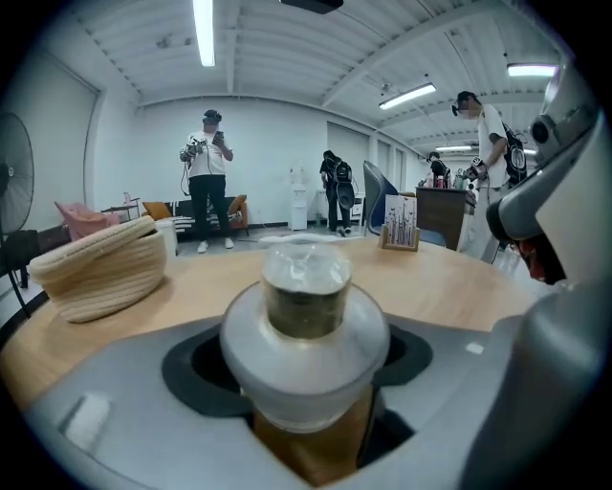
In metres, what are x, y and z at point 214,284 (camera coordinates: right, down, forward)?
(-0.134, 0.063, 0.193)

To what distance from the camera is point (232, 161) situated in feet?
7.787

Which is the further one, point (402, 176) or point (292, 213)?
point (402, 176)

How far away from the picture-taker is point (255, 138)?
2.413 meters

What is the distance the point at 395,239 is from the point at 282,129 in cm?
330.4

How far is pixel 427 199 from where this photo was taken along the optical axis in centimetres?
104.5

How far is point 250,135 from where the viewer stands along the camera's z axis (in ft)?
7.717

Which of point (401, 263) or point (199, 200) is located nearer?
point (401, 263)

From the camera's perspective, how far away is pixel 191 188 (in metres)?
1.332

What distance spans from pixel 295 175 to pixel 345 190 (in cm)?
95.7

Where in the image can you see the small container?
(306, 325)

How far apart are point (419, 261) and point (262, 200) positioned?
292.4 cm

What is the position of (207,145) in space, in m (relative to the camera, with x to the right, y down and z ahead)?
(-1.041, -1.049, 1.212)

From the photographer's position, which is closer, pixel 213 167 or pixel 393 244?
pixel 393 244

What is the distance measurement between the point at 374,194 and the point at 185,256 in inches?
75.13

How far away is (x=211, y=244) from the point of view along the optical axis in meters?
1.846

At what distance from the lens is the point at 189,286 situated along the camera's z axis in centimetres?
18.1

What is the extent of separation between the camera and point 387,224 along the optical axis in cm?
36.0
